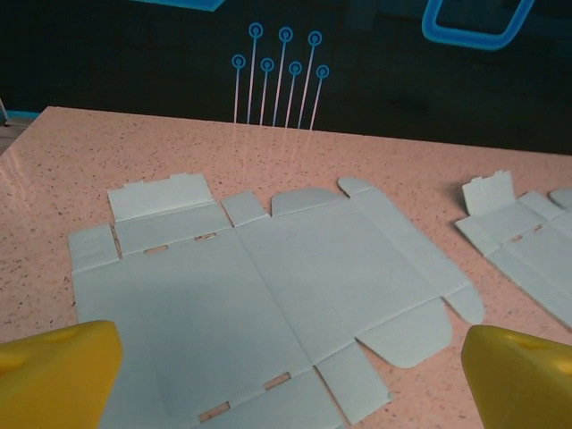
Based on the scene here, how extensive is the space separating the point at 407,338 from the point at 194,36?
40.4cm

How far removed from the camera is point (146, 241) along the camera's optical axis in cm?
31.0

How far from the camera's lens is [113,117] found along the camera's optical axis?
46.2 centimetres

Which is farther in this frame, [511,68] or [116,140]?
[511,68]

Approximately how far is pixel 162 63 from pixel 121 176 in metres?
0.164

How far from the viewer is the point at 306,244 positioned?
335mm

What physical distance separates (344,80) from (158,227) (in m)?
0.313

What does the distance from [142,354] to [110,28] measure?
0.374 m

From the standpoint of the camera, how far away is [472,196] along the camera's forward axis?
41.1cm

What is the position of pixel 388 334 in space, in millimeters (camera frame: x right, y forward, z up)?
(82, 276, -96)

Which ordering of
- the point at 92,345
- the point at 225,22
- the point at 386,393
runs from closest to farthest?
the point at 92,345 → the point at 386,393 → the point at 225,22

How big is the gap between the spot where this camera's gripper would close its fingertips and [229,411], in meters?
0.160

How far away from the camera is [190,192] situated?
14.19 inches

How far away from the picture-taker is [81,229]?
1.021 feet

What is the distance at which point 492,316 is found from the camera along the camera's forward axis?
30.7 cm

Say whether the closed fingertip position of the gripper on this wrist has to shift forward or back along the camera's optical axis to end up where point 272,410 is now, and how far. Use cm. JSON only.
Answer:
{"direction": "forward", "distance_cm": 13.0}

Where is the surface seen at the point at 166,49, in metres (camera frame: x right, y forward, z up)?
(-0.147, 0.427, 0.203)

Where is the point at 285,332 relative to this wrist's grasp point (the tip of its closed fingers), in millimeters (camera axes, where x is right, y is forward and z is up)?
(-2, 171, -56)

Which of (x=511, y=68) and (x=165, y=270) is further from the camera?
(x=511, y=68)

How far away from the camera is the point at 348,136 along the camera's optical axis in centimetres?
51.7

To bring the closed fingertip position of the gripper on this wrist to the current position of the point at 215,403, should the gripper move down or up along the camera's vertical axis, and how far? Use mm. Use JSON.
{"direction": "down", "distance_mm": 87}

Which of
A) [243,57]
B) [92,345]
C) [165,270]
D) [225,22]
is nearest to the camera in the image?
[92,345]

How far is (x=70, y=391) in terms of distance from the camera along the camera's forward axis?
75 mm

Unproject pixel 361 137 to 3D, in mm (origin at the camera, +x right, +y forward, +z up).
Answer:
(113, 520, 115)

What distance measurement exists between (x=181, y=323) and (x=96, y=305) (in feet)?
0.217

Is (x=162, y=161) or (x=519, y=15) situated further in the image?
(x=519, y=15)

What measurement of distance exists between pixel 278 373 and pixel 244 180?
0.723ft
